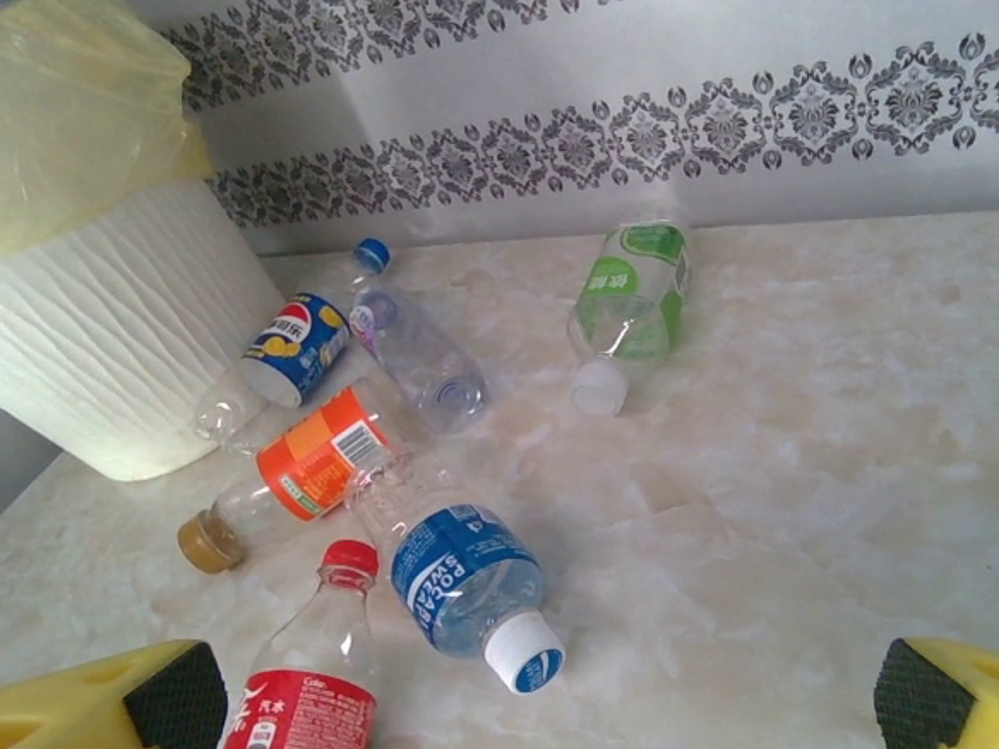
Relative to the red cap @ (355, 556), the gripper is on the right.
Horizontal side of the fingertips where the brown cap @ (211, 547) appears: left
